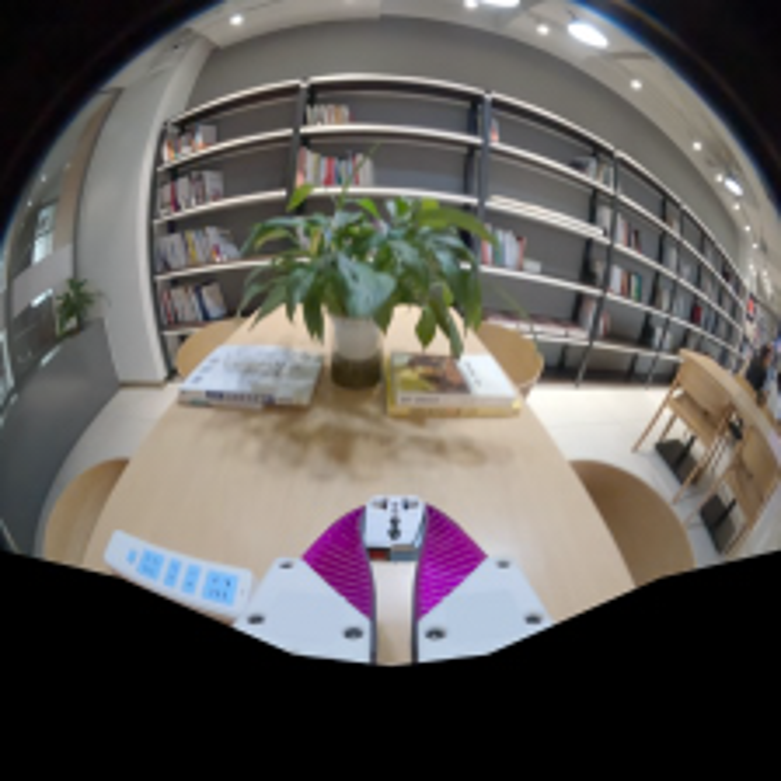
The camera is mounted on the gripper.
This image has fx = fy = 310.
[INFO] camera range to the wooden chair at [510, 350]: 35 in.
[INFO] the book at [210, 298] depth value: 69 in.
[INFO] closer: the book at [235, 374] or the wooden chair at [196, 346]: The book.
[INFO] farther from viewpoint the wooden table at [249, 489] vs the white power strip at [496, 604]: The wooden table.
